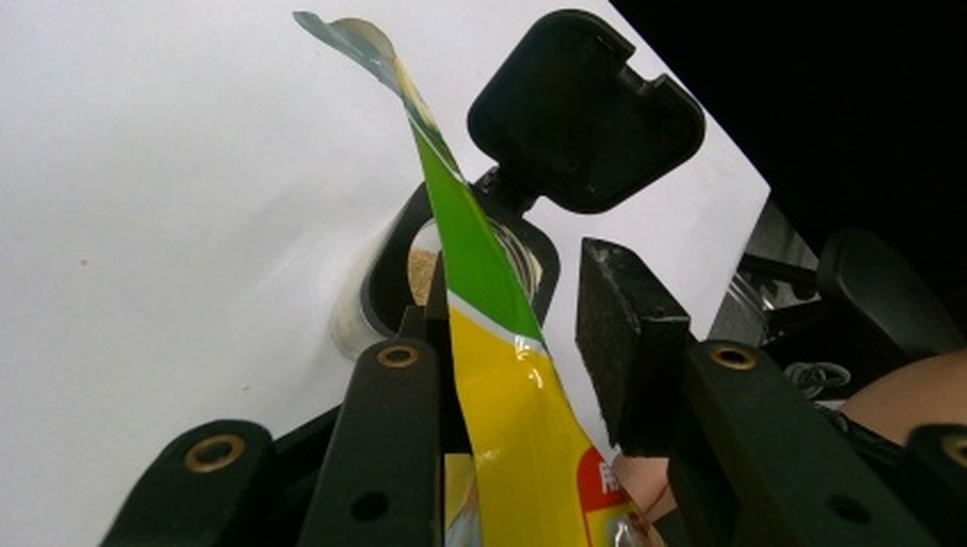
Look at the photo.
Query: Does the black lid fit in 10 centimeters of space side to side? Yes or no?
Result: Yes
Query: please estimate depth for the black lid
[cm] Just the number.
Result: 18
